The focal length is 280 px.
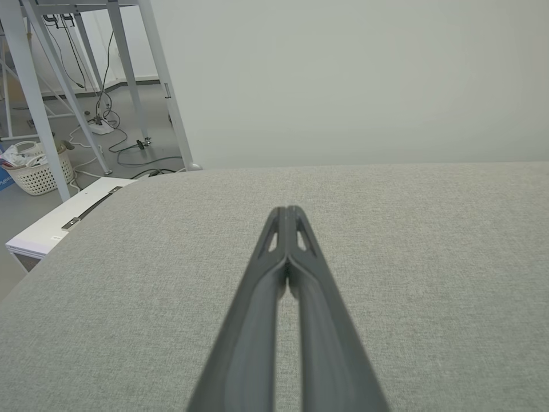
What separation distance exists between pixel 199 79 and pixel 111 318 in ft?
1.777

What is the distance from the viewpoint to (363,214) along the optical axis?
337mm

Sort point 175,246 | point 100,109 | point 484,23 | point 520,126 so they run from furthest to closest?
point 100,109
point 520,126
point 484,23
point 175,246

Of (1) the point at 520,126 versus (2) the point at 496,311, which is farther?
(1) the point at 520,126

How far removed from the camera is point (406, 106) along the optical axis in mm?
590

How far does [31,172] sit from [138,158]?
44.9 centimetres

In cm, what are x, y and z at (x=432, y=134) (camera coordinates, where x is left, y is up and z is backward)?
(-35.8, 16.2, -61.9)

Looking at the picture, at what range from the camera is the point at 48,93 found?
251.3 cm

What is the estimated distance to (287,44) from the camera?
554 mm

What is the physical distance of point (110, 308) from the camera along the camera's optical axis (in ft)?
0.889

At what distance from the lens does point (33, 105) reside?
2.820 ft

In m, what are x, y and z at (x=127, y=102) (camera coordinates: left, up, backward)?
(1.236, 0.875, -2.301)

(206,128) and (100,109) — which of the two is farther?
(100,109)

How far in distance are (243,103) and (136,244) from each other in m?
0.430

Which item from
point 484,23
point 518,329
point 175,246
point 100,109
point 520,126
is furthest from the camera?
point 100,109

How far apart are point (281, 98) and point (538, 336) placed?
0.574 meters

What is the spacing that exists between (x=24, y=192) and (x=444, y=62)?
1723mm

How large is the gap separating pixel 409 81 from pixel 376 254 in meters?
0.447

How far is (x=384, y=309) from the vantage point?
238 mm

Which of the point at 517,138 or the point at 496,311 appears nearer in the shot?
the point at 496,311

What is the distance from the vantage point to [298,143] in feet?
2.256

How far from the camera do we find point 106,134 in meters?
1.760

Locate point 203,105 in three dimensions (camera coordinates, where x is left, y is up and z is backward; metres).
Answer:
(0.172, 0.244, -0.668)
